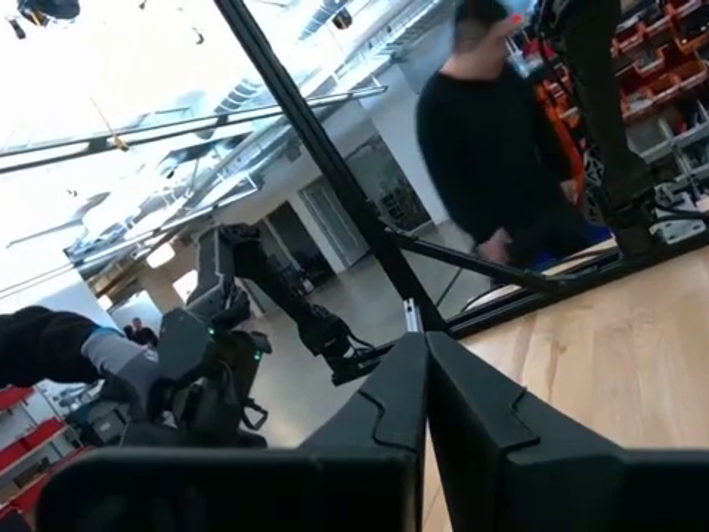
Relative to the camera, is the spot at pixel (15, 46) nearer than the spot at pixel (248, 210)? Write 1 for yes and 0 for no. Answer: 1
What is the distance between the camera and the table at pixel (638, 340)? No need to be exact. Answer: 0.5m
Given 2m, is the spot at pixel (511, 297) nearer the camera than that? Write 1 for yes and 0 for no. Answer: 1
Distance from camera: which is greater, the spot at pixel (398, 404) or the spot at pixel (494, 362)? Answer: The spot at pixel (494, 362)
How far apart, point to point, are the table at pixel (638, 340) and the spot at pixel (398, 404)? No need to be exact. Answer: 0.6m
Could you check which is nearer to the camera, the spot at pixel (694, 152) or the spot at pixel (228, 152)? Answer: The spot at pixel (694, 152)
how far is it the spot at pixel (494, 362) to the spot at pixel (15, 46)
No need to be exact. Answer: 3.5m
